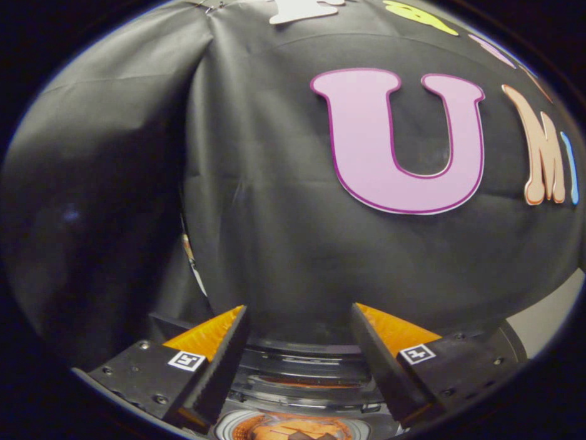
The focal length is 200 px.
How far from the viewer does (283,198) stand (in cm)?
34.8

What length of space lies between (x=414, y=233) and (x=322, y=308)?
0.781ft

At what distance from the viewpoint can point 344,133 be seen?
0.949ft

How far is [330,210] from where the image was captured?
33.5cm

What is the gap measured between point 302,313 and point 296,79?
508 millimetres

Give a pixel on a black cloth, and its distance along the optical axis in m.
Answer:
[284, 243], 0.363 m

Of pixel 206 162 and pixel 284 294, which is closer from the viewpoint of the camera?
pixel 206 162

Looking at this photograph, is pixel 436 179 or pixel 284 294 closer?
pixel 436 179

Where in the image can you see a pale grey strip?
(550, 318)

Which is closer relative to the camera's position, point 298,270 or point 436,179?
point 436,179

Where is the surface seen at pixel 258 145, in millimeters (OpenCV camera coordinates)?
(-60, -148, 330)

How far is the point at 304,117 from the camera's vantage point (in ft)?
0.992

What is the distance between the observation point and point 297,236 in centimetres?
35.7

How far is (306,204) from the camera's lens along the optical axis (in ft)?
1.126

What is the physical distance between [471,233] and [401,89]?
0.306 m

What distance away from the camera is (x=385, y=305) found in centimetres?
34.3

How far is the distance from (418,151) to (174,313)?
528mm

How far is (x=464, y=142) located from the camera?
0.217 metres

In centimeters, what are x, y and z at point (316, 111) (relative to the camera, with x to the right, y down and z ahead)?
(3.7, -20.6, 29.1)
